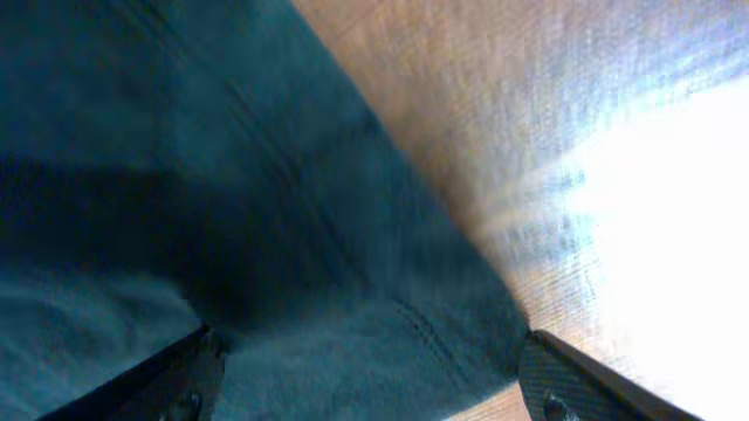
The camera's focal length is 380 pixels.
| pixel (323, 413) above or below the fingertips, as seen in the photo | Below. |
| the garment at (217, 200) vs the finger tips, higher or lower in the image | Higher. |
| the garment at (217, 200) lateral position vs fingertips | Left 3.8 cm. |
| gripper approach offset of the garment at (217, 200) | 1.4 cm. |
